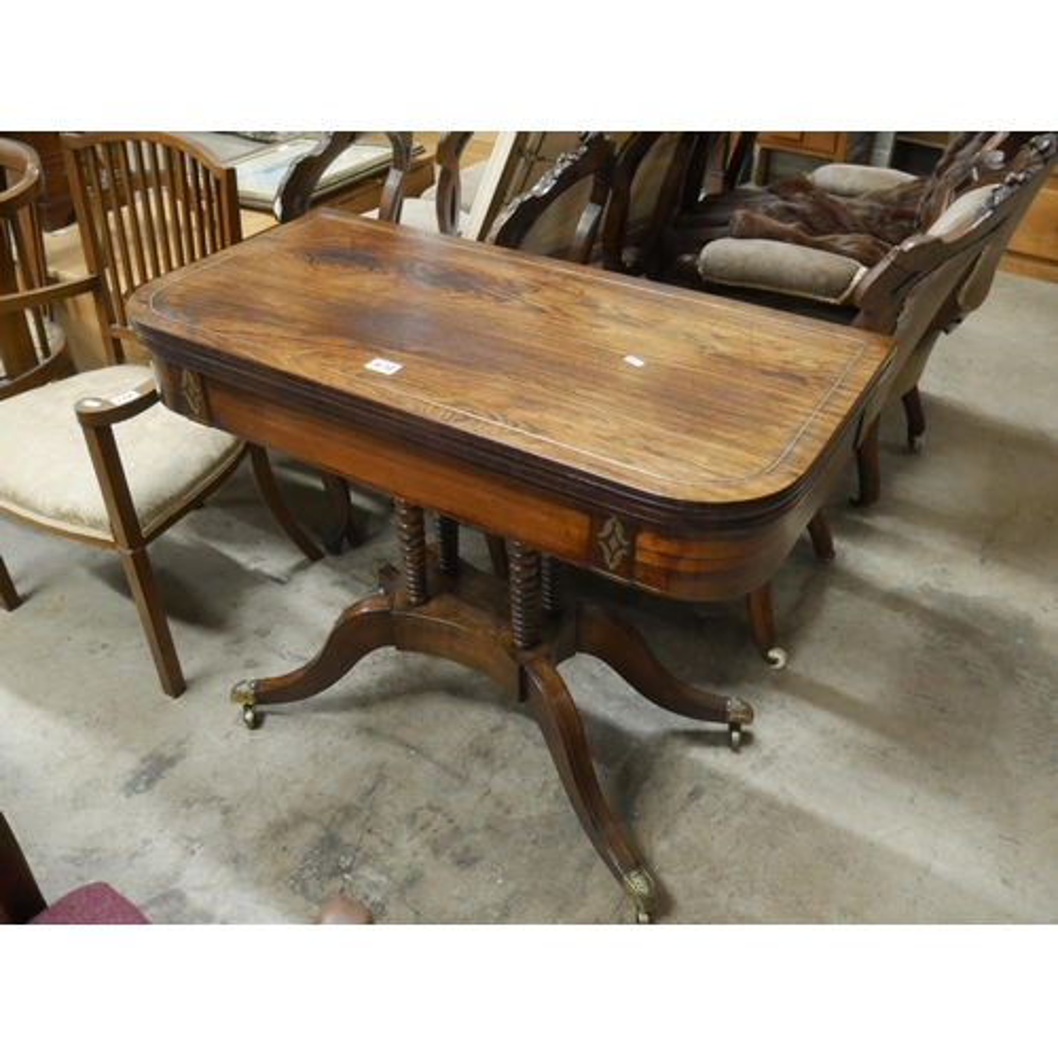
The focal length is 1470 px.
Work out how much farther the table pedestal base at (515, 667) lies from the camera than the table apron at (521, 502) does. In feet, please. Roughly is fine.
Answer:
approximately 1 foot
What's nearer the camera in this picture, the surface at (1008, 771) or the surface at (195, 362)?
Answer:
the surface at (195, 362)
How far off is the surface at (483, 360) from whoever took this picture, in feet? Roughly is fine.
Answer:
approximately 6 feet
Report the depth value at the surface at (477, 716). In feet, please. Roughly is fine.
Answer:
approximately 7 feet
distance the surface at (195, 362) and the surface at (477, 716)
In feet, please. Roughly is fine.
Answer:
approximately 2 feet
